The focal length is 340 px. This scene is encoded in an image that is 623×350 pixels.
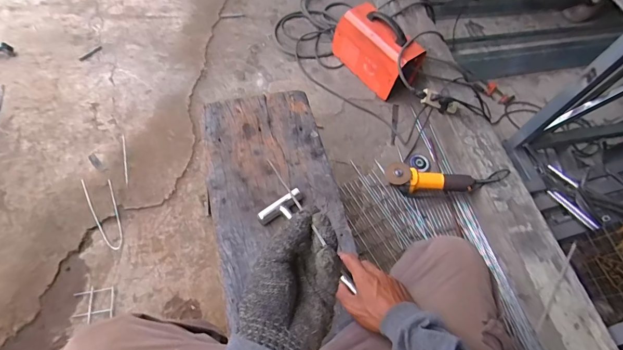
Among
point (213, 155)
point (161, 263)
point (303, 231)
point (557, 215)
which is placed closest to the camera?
point (303, 231)

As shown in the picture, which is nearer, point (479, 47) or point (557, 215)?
point (557, 215)

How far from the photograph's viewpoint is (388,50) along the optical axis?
3.928 feet

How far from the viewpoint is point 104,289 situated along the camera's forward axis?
934mm

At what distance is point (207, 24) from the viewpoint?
1.482m

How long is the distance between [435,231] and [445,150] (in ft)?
1.037

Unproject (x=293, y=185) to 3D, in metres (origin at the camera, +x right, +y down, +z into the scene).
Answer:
(-0.036, 0.021, 0.688)

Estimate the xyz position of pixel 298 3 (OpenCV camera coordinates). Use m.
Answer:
(-0.059, -0.775, 1.549)

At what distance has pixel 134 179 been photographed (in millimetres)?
1106

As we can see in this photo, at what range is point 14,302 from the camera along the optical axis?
904 mm

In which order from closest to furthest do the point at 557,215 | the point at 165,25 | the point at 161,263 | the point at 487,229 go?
1. the point at 161,263
2. the point at 487,229
3. the point at 557,215
4. the point at 165,25

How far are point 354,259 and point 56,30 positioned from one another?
1584mm

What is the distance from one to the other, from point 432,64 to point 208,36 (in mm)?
930

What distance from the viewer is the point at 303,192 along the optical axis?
682 mm

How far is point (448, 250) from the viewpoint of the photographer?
560 mm

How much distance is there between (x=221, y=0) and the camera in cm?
156.0

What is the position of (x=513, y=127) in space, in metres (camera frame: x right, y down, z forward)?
(1.003, -0.238, 1.712)

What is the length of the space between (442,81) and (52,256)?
1.376 m

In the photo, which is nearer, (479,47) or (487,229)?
(487,229)

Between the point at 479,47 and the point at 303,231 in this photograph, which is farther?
the point at 479,47

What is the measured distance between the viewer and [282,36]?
1469mm

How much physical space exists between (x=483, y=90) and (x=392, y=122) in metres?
0.818

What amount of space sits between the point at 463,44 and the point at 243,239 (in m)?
1.891
